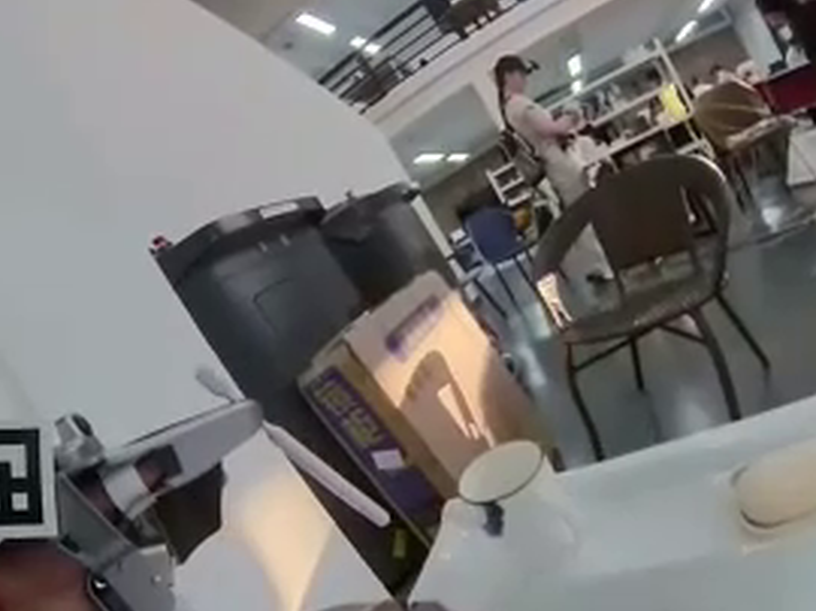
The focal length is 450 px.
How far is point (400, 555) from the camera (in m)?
1.018
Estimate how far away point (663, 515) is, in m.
0.323
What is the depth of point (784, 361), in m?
1.168
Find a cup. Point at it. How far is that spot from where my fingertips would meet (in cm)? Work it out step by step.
Where the fingertips would meet: pixel (387, 585), depth: about 10.7 cm
Cup: pixel (497, 479), depth: about 35.2 cm
Forward = object depth - fingertip depth = 35.2 - 10.7 = 24.5 cm
Right of the fingertips: about 7.2 cm
Down from the fingertips: about 3.3 cm
Straight-line distance = sqrt(forward^2 + right^2 + down^2) = sqrt(24.5^2 + 7.2^2 + 3.3^2) = 25.7 cm
